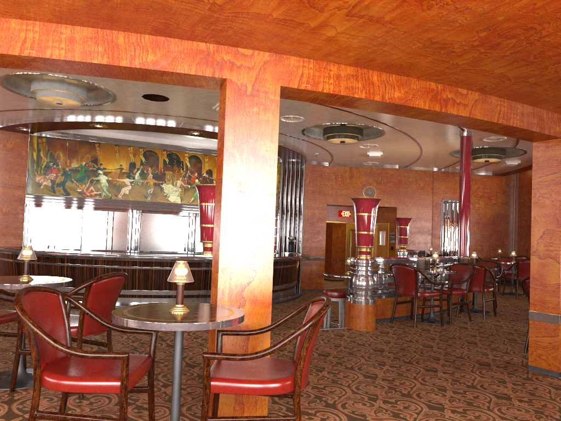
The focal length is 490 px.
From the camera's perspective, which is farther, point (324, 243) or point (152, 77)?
point (324, 243)

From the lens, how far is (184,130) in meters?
9.76

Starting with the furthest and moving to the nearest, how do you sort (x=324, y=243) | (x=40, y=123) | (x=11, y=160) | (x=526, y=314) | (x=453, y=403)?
(x=324, y=243)
(x=11, y=160)
(x=40, y=123)
(x=526, y=314)
(x=453, y=403)

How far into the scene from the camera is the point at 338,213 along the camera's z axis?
14.6m

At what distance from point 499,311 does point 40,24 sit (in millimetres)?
7817

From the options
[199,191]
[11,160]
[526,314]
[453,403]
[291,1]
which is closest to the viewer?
[291,1]

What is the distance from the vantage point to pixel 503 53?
2.90 metres

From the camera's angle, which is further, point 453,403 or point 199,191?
point 199,191

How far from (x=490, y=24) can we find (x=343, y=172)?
11392 mm

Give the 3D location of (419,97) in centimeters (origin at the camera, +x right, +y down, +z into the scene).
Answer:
(98, -84, 342)

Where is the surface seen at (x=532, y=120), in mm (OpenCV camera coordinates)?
(2057, -787, 3969)

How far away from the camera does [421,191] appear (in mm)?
13986

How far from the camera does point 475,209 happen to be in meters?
14.4

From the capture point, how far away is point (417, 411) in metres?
3.17

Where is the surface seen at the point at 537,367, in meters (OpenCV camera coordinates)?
(2.26, 1.32, 4.28)

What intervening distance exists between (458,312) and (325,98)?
5624 mm

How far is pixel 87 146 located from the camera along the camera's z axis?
11429 mm

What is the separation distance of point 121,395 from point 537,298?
369cm

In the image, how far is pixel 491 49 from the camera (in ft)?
9.33

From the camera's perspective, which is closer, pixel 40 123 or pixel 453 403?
pixel 453 403

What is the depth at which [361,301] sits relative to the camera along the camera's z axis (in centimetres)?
592

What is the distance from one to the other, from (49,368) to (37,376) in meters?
0.08

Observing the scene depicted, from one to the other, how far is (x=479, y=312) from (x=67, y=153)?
9.31 metres
